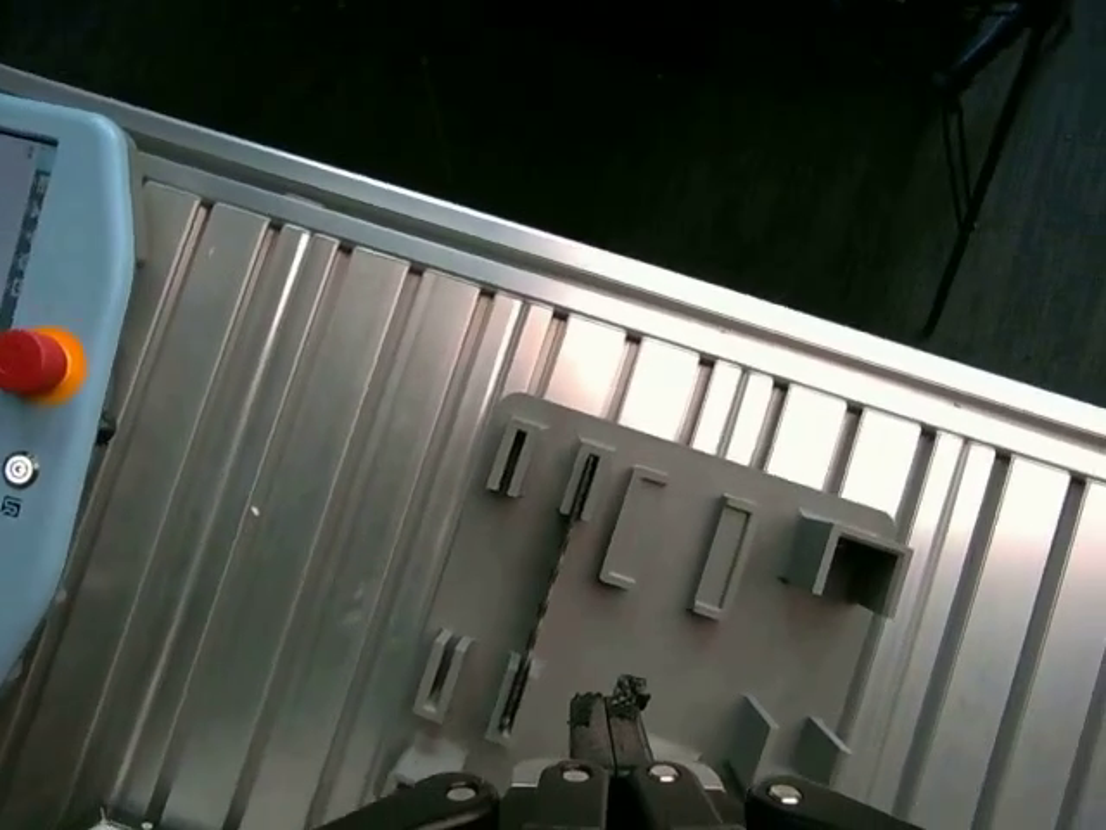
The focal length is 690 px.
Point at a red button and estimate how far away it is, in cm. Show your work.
Position in the image: (31, 358)
Edges: (34, 332), (34, 395)
Size in the image = 395 − 332 = 63 px
Actual size ≈ 2.8 cm
Distance from the camera = focal length × actual size / size in the image = 690 × 2.8 / 63 = 30.7 cm
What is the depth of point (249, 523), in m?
0.35
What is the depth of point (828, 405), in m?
0.35
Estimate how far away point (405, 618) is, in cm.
34.8
